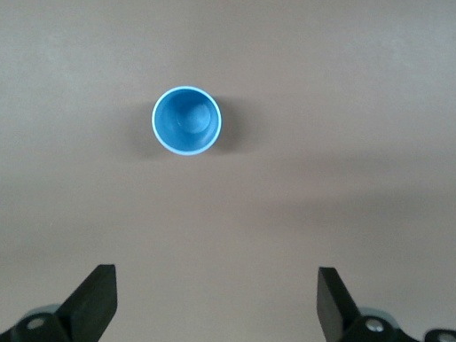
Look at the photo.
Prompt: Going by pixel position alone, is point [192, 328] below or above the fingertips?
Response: below

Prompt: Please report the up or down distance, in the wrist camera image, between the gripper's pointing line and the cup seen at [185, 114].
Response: up 71 mm

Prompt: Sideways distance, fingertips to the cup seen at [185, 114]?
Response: left 68 mm

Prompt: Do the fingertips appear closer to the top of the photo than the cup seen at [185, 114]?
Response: no

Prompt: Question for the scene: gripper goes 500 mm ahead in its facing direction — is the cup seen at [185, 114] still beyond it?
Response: no

